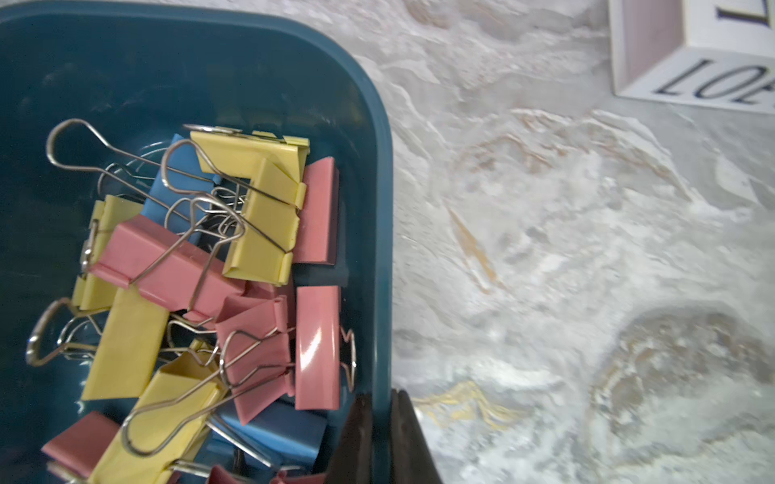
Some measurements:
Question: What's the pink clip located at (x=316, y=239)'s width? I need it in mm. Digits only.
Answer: 16

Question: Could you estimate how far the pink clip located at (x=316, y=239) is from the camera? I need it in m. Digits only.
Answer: 0.124

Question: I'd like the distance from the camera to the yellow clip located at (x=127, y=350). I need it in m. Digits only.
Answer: 0.106

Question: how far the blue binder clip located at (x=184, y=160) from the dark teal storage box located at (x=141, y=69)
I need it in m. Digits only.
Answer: 0.034

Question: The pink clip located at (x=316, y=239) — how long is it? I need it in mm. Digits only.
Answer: 47

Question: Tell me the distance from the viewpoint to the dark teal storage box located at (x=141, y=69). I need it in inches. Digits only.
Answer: 4.1

